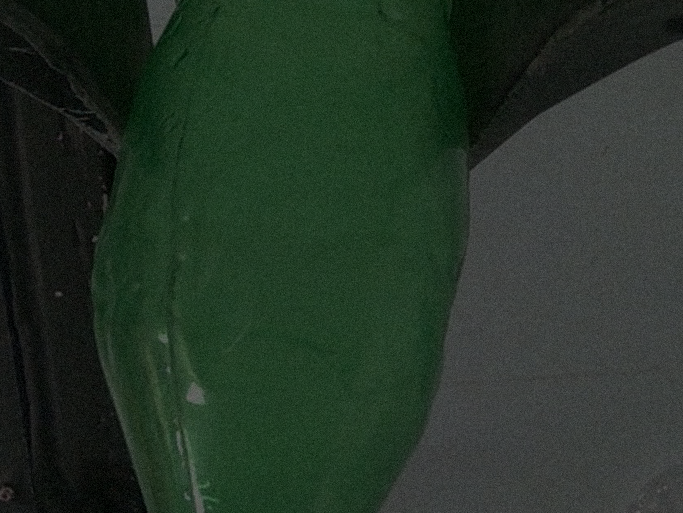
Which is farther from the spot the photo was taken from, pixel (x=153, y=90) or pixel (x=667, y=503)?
It would be pixel (x=667, y=503).
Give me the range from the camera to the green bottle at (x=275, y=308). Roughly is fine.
The green bottle at (x=275, y=308) sits about 87 millimetres away.
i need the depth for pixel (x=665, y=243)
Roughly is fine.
About 368 millimetres.
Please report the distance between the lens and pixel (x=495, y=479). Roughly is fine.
Approximately 407 millimetres.
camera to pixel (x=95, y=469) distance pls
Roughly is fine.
Pixel (x=95, y=469) sits about 398 millimetres away.
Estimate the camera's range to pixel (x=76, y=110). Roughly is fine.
Estimated at 105 millimetres.
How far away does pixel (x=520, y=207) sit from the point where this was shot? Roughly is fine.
Pixel (x=520, y=207) sits about 361 millimetres away.
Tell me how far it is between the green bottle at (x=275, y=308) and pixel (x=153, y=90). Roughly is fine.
That's roughly 43 millimetres.
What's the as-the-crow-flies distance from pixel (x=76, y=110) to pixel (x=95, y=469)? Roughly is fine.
About 343 millimetres, straight-line.
